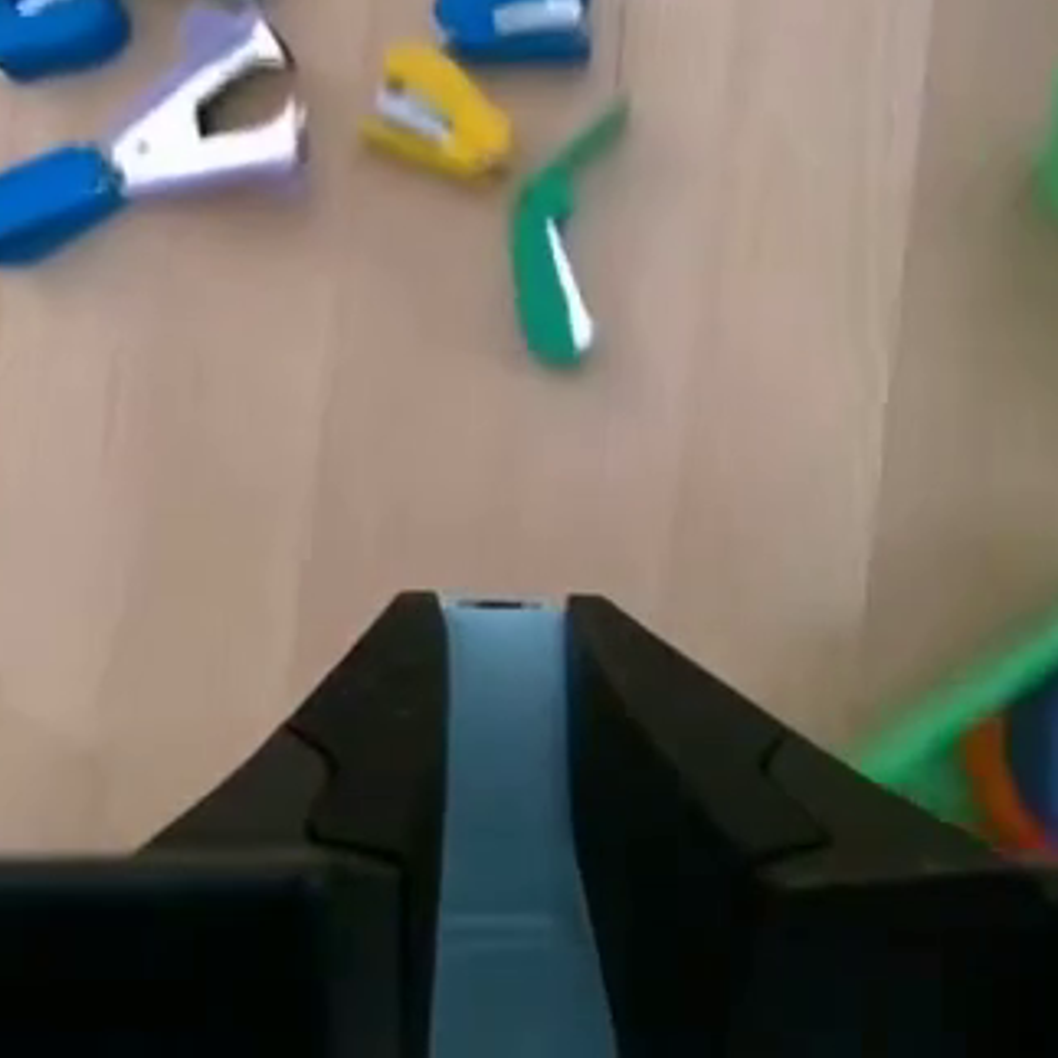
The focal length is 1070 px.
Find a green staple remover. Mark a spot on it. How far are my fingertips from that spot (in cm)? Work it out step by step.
Where the fingertips would meet: at (515, 649), depth ~ 10.9 cm
Green staple remover: at (558, 325), depth ~ 26.0 cm
Ahead = object depth - fingertip depth = 26.0 - 10.9 = 15.1 cm
Right of the fingertips ~ 2.5 cm
Down from the fingertips ~ -5.3 cm
Total distance = sqrt(ahead**2 + right**2 + down**2) = sqrt(15.1**2 + 2.5**2 + (-5.3)**2) = 16.2 cm
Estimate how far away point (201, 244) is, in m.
0.285
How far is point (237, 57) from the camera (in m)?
0.268
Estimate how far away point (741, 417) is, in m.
0.263
